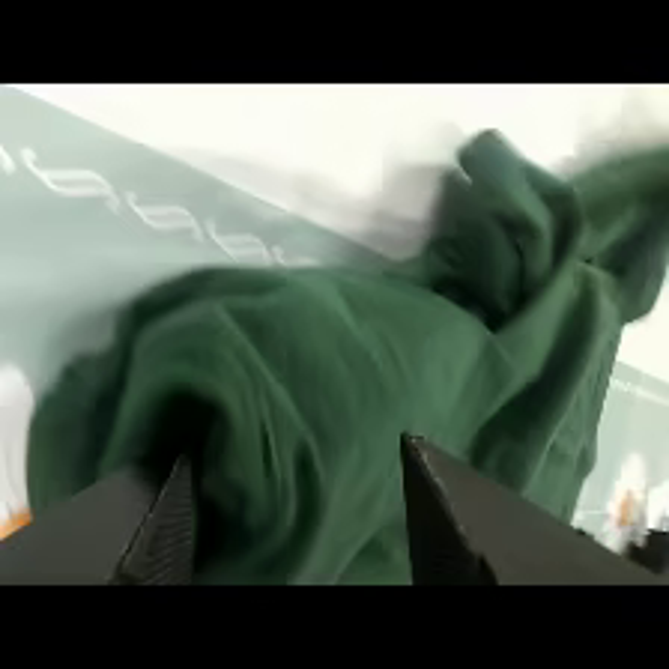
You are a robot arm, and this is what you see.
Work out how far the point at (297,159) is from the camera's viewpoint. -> 28.5 centimeters
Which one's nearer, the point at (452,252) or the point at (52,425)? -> the point at (52,425)
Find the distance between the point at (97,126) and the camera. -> 21.9 centimeters
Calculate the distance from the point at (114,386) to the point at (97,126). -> 8.2 centimeters
